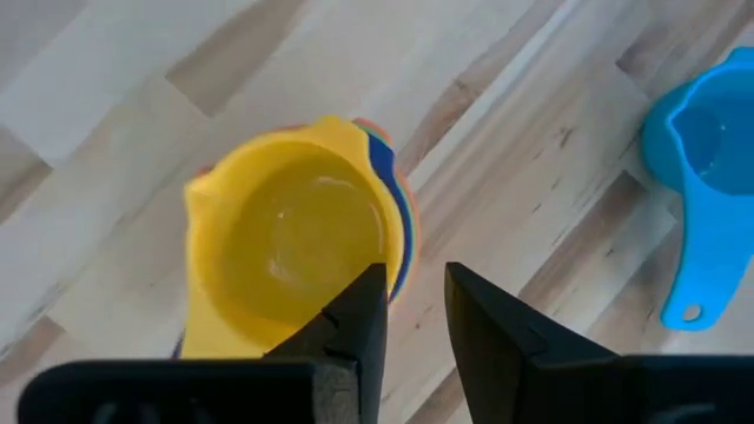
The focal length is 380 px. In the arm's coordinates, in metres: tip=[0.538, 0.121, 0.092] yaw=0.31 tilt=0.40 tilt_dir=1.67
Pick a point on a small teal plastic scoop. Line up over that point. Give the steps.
Small teal plastic scoop: pixel (698, 143)
Going straight down, the gripper lands at: (387, 254)
Offset right in the image ≈ 0.170 m
Offset up in the image ≈ 0.061 m
Image right, in the arm's axes = (cos(yaw), sin(yaw)) = (cos(0.31), sin(0.31)) = (0.952, 0.305)
Image up, in the arm's axes = (-sin(yaw), cos(yaw)) = (-0.305, 0.952)
Move = offset right · image right + offset up · image up = 0.170 · (0.952, 0.305) + 0.061 · (-0.305, 0.952) = (0.143, 0.110) m
Goal = tip + move = (0.538, 0.121) + (0.143, 0.110) = (0.681, 0.231) m
Distance to move = √(0.143² + 0.110²) = 0.180 m
Lined up before the move (within 0.02 m)? 0.180 ≥ 0.02, so no
